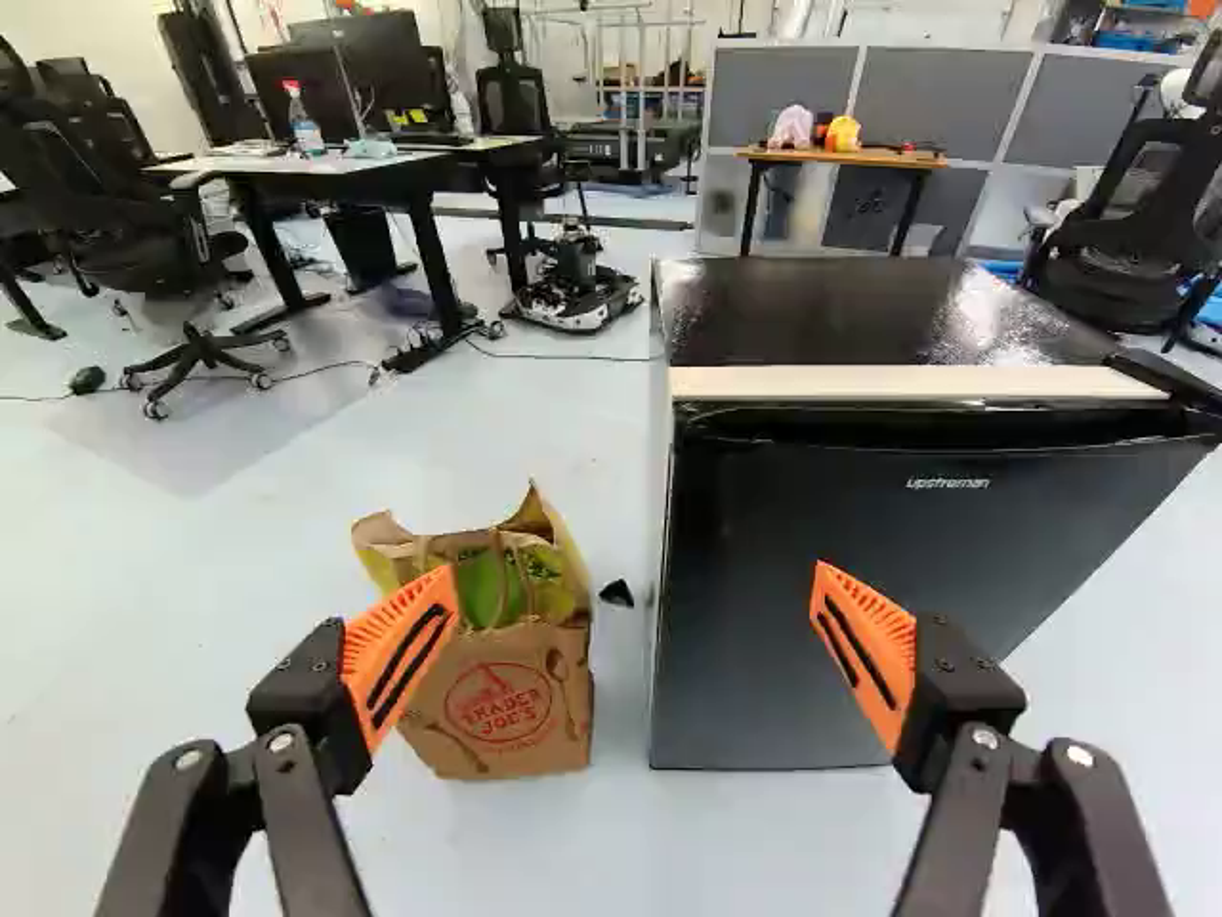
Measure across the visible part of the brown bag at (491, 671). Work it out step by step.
Actual size ~ 45.8 cm
Edge pixels: (465, 533), (511, 774)
Size in pixels = sqrt((511 - 465)**2 + (774 - 533)**2) = 245 px
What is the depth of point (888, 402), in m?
0.363
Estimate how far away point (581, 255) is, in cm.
233.9
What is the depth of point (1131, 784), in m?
0.816
